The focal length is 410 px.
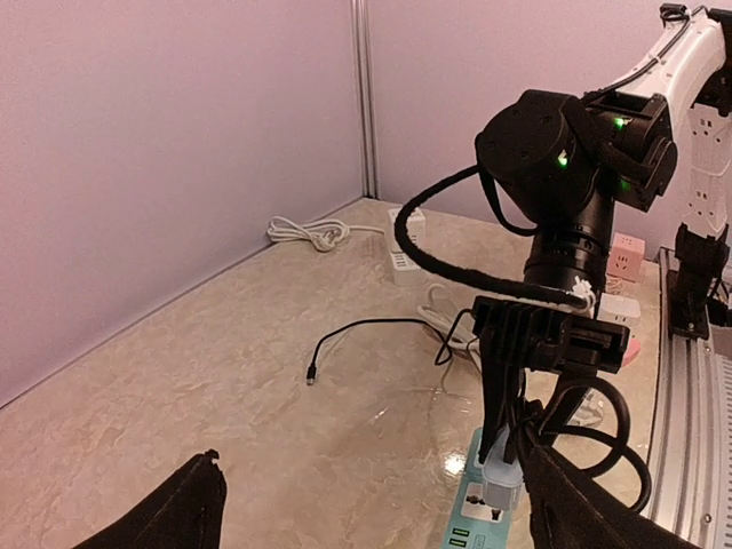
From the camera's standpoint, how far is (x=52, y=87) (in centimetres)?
39.8

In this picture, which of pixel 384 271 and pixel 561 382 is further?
pixel 384 271

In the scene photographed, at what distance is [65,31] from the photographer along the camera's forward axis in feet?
1.26

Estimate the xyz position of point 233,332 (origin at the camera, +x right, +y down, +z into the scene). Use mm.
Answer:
(-191, 81, 554)

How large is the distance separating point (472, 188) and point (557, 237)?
69.2 cm

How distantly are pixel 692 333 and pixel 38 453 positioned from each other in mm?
889

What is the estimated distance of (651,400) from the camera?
376mm

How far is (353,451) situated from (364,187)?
2.631 feet

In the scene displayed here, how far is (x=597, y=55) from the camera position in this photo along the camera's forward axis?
1.997ft

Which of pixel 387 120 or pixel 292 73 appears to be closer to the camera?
pixel 292 73

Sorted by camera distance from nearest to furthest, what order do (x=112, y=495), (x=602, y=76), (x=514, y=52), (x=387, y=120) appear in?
(x=112, y=495) < (x=602, y=76) < (x=514, y=52) < (x=387, y=120)

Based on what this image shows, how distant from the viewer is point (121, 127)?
1.674ft

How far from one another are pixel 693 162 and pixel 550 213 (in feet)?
1.34

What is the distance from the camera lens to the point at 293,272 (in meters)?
0.69

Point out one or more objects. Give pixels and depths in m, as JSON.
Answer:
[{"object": "teal power strip", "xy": [471, 524], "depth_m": 0.266}, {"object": "pale blue plug", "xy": [500, 485], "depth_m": 0.208}]

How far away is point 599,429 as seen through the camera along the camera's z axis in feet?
1.18

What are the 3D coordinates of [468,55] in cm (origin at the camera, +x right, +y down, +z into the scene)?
(21.8, -47.5, 76.8)

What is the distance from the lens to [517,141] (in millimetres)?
211
